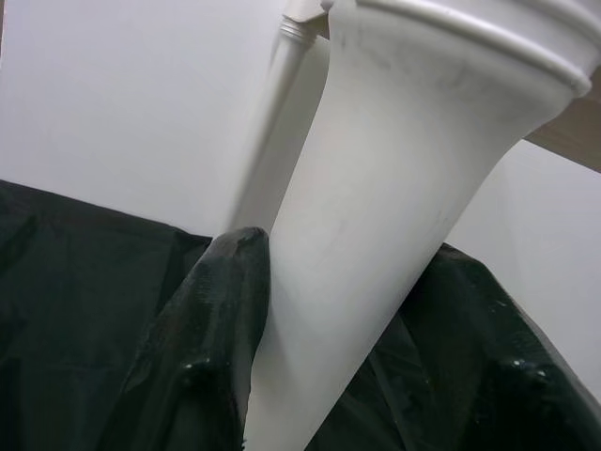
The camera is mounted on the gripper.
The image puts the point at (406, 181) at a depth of 66 millimeters.
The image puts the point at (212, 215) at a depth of 628 millimeters.
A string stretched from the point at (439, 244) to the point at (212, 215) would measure 580 millimeters.
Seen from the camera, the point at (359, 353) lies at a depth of 89 millimeters.
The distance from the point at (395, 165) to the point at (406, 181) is 3 millimeters.
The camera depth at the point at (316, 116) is 76 millimeters.
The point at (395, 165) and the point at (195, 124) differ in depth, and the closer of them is the point at (395, 165).
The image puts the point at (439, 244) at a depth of 76 millimeters.
